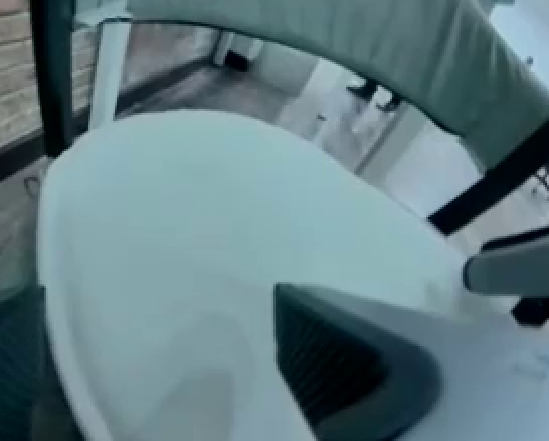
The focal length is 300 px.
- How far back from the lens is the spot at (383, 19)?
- That's 12.7 inches.
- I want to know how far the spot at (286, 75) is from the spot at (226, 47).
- My estimate is 18.0 inches.
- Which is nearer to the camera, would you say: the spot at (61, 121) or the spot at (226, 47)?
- The spot at (61, 121) is in front.
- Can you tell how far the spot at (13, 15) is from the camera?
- 12.4 inches from the camera.
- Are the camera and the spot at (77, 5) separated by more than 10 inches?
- nope
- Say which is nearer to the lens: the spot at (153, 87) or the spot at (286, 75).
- The spot at (153, 87) is the nearer one.
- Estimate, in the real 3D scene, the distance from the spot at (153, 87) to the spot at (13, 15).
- It comes to 30.6 inches.
